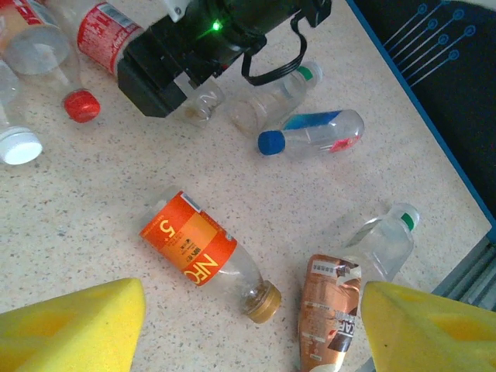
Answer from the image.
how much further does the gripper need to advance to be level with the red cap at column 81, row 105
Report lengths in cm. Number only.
22.2

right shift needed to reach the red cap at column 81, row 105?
No

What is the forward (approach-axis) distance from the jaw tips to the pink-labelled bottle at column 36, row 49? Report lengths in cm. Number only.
24.0

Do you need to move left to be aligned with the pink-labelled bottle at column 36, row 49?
Yes

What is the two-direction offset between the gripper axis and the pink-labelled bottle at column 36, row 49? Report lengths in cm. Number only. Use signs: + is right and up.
-20.6, 5.9

